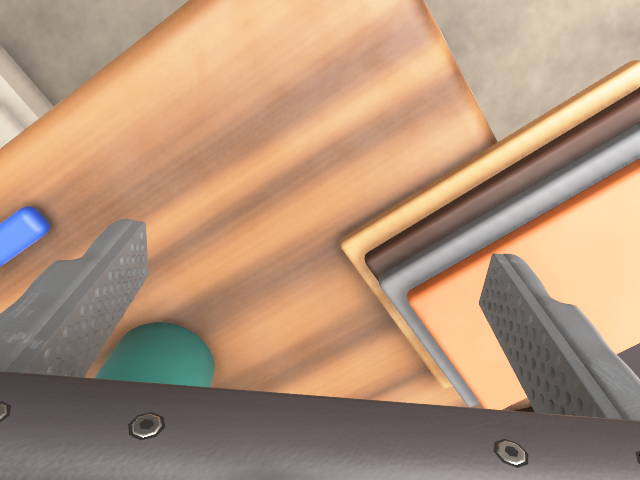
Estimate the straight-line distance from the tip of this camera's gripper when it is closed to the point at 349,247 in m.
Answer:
0.11

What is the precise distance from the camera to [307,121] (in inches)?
9.90

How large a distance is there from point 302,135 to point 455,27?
87.7 cm

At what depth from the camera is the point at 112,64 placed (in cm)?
24.5

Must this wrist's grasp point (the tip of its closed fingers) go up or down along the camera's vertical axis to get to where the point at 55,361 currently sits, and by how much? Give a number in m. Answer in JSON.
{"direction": "down", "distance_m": 0.018}

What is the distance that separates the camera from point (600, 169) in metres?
0.23

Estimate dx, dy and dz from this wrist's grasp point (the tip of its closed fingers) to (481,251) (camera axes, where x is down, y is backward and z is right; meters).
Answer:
(-0.002, -0.076, 0.078)

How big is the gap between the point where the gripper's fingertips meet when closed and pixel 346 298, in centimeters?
13.4

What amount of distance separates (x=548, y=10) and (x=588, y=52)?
0.407 feet

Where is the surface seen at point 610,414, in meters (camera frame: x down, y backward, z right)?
(0.034, -0.098, 0.057)

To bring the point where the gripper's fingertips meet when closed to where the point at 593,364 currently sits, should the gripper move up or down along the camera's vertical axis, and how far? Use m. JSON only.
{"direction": "down", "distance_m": 0.020}

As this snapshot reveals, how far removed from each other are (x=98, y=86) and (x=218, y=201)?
0.08 m

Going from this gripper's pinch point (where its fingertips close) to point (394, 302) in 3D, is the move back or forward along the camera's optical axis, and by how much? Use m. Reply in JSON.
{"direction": "forward", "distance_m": 0.093}

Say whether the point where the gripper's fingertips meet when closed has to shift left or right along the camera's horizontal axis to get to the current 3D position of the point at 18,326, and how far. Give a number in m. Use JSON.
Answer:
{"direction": "left", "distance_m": 0.062}

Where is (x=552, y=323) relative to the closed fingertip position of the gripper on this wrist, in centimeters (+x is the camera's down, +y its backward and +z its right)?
(1.3, 3.8, 5.9)

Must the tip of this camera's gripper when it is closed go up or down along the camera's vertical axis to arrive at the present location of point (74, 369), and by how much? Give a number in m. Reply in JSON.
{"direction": "down", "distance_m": 0.022}

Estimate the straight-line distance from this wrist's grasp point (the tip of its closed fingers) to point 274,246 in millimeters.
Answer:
119

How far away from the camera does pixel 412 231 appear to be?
0.835 feet

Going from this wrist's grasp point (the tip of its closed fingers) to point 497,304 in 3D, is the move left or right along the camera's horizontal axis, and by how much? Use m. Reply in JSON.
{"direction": "right", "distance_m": 0.055}

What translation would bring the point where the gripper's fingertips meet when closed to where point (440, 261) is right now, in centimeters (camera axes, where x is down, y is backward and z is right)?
(0.3, -8.3, 6.0)
